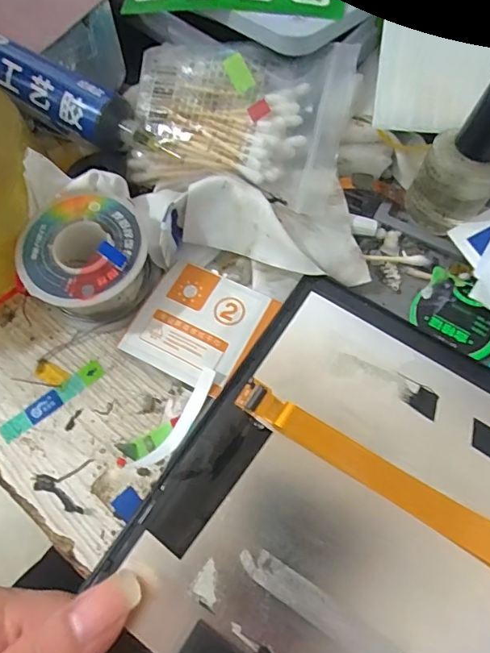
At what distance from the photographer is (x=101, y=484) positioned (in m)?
0.191

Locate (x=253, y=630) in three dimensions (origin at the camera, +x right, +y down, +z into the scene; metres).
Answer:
(0.003, 0.100, 0.156)

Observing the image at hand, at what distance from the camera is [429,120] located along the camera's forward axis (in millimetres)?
208

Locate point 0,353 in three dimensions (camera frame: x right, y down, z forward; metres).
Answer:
(-0.109, 0.012, 0.212)

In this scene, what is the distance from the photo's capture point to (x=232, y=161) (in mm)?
203

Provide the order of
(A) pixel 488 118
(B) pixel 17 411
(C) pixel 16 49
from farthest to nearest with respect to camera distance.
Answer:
(C) pixel 16 49, (B) pixel 17 411, (A) pixel 488 118

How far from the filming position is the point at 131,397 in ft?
0.668

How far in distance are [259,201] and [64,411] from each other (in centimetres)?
12.1

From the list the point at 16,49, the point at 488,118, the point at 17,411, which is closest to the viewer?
the point at 488,118

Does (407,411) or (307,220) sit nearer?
(407,411)

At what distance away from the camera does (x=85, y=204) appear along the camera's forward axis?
0.671 ft

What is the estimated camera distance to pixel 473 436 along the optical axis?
0.573 feet

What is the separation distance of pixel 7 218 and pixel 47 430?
0.293 ft

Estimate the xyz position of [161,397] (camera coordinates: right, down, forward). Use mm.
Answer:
(-35, 31, 203)

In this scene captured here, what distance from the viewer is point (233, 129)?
0.679ft

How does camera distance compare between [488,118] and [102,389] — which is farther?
[102,389]

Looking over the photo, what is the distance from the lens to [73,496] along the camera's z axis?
188 mm

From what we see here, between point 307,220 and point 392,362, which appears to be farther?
point 307,220

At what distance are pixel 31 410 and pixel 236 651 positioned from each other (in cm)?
12.2

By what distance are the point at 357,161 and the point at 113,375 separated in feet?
0.489

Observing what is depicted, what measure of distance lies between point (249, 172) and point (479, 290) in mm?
107

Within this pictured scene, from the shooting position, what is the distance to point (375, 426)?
17.8cm

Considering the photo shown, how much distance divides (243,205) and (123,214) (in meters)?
0.051
